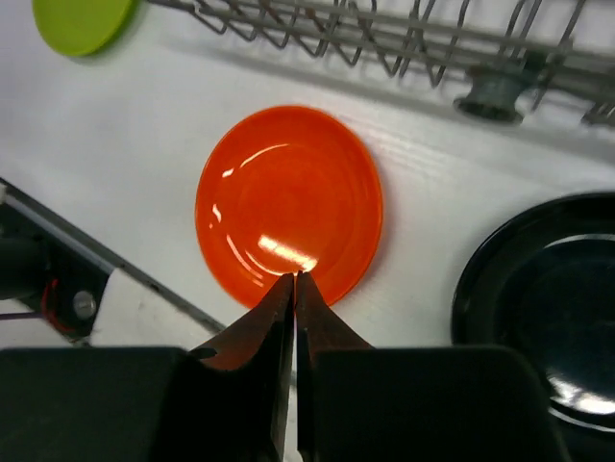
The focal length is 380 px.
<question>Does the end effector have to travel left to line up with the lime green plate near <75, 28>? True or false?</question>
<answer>true</answer>
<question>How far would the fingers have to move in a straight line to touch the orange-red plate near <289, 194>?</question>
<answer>142 mm</answer>
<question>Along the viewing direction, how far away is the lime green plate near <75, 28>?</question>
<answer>378 mm</answer>
